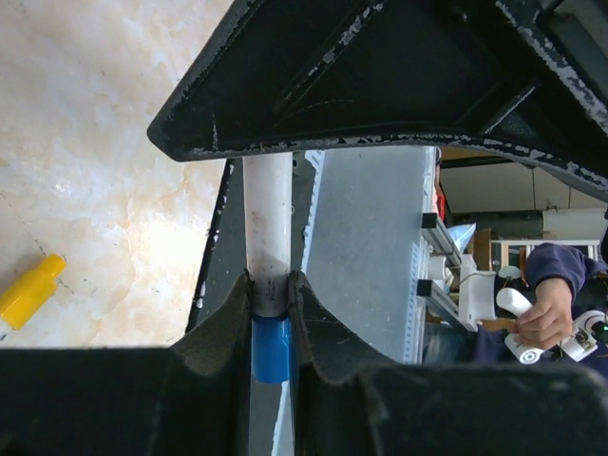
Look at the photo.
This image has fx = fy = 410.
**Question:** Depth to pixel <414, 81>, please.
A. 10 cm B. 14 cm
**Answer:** A. 10 cm

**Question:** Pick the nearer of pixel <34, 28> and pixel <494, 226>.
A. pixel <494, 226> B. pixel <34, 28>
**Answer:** B. pixel <34, 28>

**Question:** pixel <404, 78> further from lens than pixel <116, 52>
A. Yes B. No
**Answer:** B. No

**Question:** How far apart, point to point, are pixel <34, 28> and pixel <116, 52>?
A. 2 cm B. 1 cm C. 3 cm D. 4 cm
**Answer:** D. 4 cm

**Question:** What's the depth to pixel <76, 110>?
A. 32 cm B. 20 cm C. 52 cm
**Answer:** B. 20 cm

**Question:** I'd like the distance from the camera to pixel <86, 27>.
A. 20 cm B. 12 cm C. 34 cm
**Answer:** A. 20 cm

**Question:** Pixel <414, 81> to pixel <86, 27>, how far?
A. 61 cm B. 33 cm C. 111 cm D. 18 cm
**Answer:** D. 18 cm

